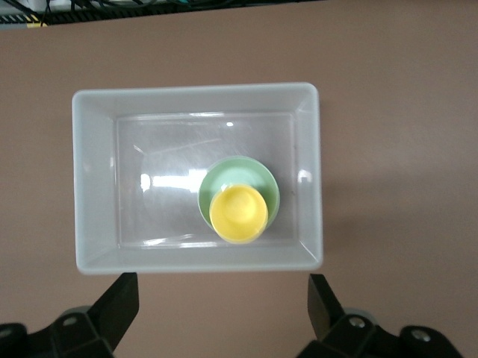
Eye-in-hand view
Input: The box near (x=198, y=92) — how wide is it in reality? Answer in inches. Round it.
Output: The physical width of the box near (x=198, y=92) comes out to 13 in.
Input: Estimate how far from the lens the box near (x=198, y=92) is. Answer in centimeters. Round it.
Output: The box near (x=198, y=92) sits 39 cm from the camera.
